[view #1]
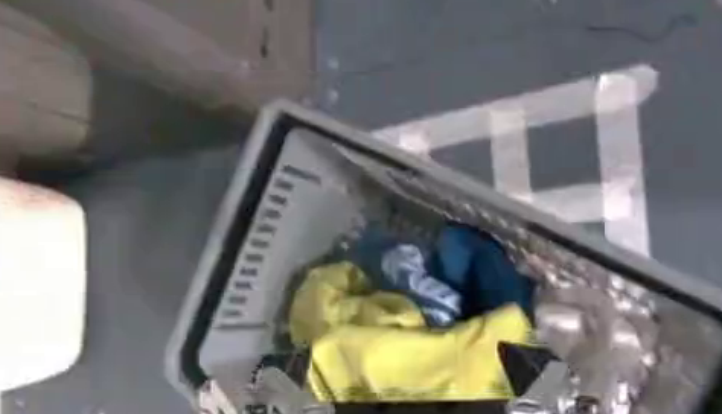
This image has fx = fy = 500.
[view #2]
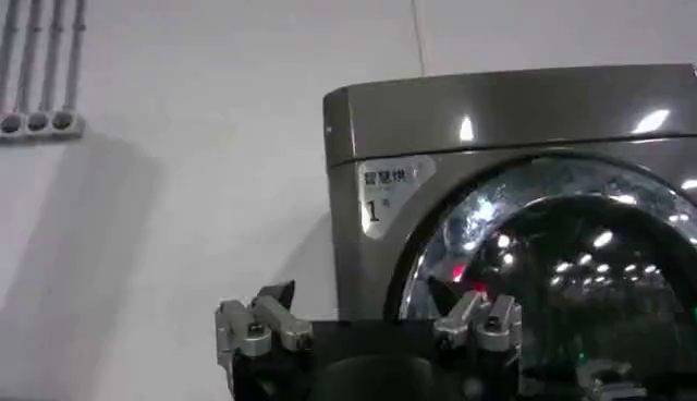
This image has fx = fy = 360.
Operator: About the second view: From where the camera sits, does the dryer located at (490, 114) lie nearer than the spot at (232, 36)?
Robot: yep
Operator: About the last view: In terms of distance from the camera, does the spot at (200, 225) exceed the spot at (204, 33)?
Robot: nope
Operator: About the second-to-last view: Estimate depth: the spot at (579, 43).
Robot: about 45.3 cm
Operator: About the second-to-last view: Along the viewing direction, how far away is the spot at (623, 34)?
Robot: about 43.4 cm
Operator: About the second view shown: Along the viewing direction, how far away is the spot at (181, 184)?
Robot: about 153.3 cm
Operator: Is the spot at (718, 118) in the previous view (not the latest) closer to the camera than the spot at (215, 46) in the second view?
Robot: yep
